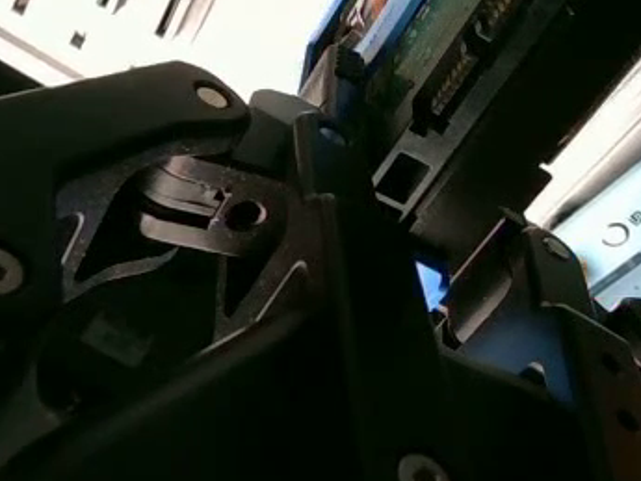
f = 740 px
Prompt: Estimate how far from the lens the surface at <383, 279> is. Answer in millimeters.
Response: 92 millimeters

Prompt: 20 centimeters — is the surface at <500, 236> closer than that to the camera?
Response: yep

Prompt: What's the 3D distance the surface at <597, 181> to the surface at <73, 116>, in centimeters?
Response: 45 centimeters

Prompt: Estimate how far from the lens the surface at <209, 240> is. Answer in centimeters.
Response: 11 centimeters

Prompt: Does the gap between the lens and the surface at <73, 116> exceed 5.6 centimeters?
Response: yep

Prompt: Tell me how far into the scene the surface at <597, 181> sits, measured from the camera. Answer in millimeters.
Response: 482 millimeters

